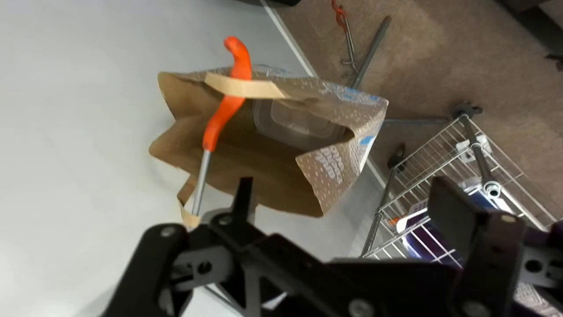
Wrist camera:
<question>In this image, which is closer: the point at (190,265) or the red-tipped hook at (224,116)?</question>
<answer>Looks like the point at (190,265).</answer>
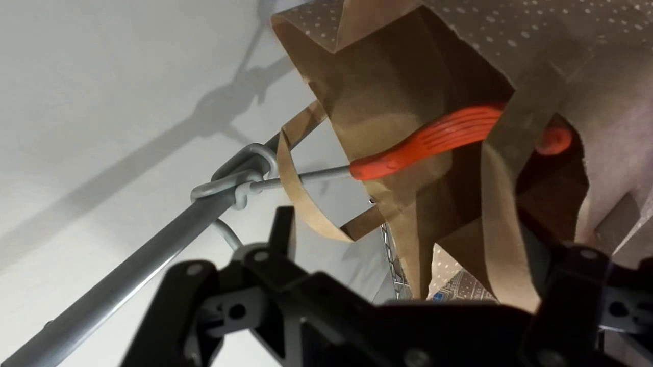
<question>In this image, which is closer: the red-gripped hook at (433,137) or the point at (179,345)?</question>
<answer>Looks like the point at (179,345).</answer>
